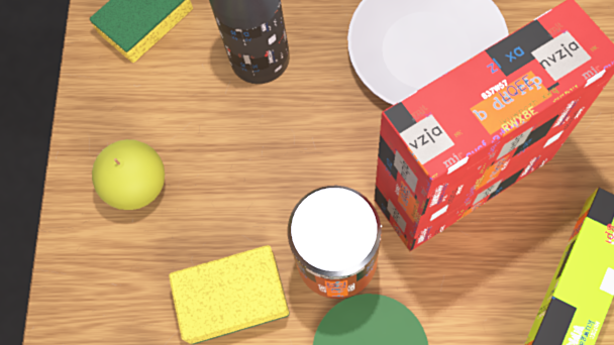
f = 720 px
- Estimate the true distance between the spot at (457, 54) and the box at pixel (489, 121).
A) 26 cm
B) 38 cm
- A
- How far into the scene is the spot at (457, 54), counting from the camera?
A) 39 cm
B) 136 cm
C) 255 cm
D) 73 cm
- D
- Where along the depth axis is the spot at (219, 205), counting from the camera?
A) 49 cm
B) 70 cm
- B
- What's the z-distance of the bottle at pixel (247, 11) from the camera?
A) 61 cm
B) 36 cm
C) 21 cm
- A
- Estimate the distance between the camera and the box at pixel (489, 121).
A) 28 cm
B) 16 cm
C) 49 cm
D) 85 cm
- C
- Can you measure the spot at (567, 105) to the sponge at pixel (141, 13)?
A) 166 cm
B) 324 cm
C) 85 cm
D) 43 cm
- D
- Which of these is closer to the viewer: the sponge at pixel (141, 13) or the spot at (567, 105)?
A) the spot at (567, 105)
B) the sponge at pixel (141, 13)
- A
